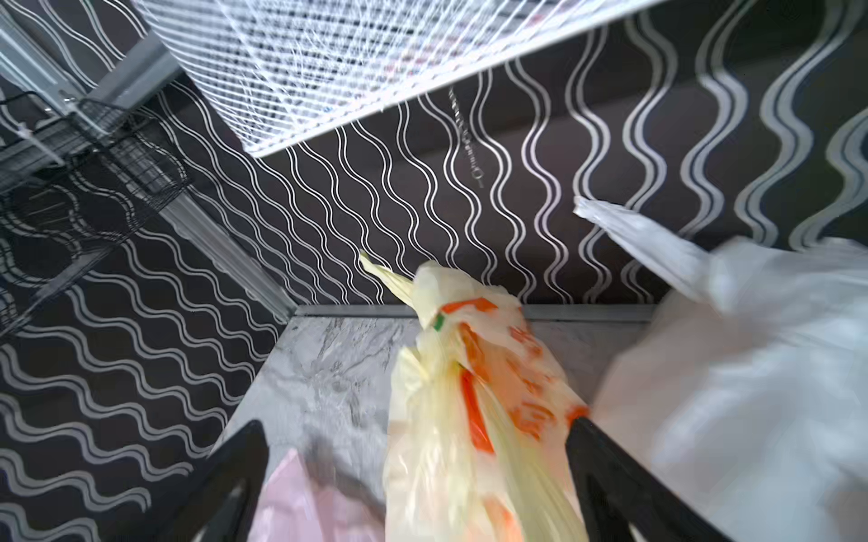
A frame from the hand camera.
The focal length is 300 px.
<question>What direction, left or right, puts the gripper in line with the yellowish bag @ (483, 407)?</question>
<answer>right</answer>
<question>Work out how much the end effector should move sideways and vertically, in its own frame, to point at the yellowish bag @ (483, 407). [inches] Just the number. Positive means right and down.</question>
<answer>(1.4, 2.5)</answer>
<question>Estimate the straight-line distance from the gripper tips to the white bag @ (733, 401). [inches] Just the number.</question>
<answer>5.1</answer>
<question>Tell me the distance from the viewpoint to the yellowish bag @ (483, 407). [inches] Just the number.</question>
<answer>7.1</answer>
